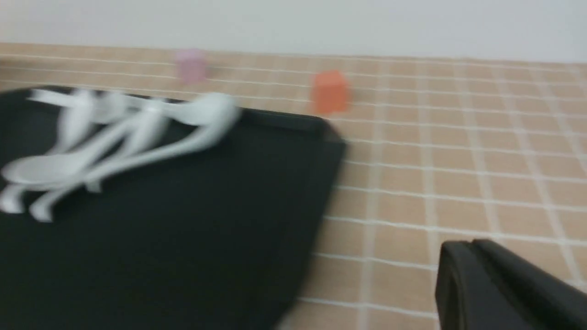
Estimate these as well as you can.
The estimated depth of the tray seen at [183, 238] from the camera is 343 mm.
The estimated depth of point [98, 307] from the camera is 292 mm.
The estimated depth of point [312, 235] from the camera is 319 mm.
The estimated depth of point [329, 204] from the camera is 348 mm.
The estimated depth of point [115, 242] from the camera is 341 mm.
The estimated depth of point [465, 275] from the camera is 92 mm.
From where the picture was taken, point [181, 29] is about 637 mm away.
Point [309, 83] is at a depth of 579 mm.
